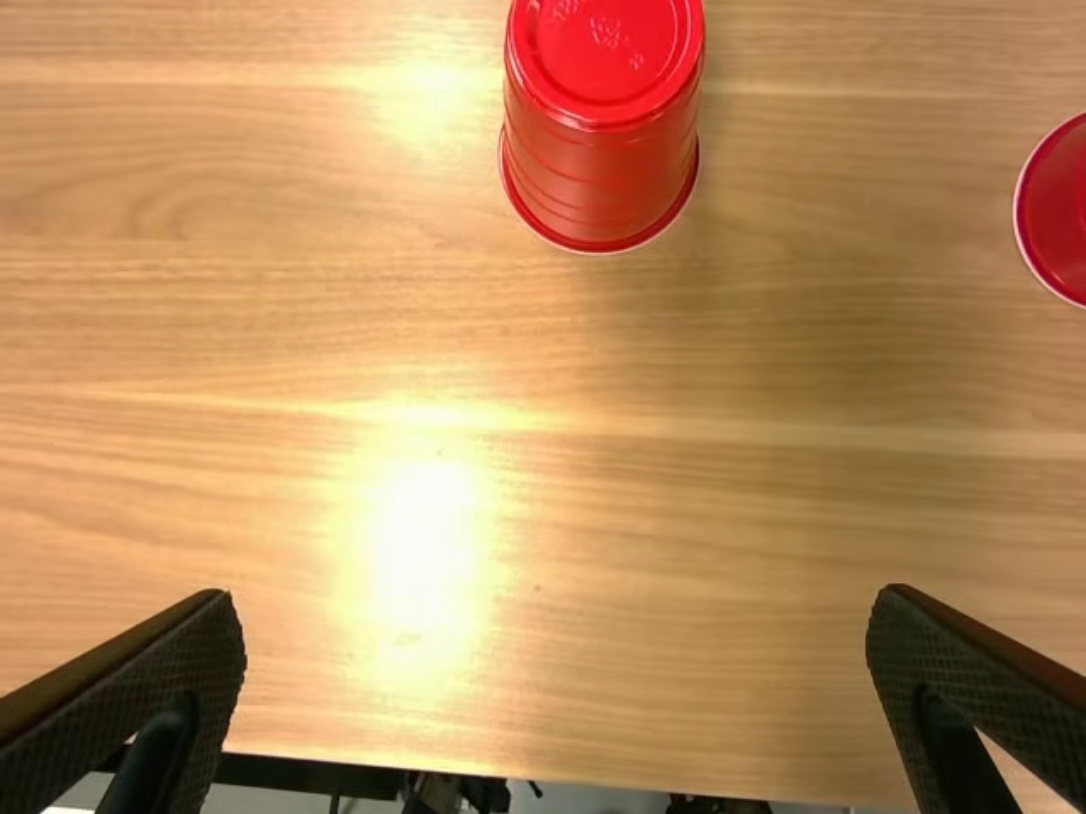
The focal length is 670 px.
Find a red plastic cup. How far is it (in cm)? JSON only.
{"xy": [1049, 199], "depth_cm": 29.5}
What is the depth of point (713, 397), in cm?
32.2
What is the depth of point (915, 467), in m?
0.318
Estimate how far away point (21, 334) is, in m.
0.338
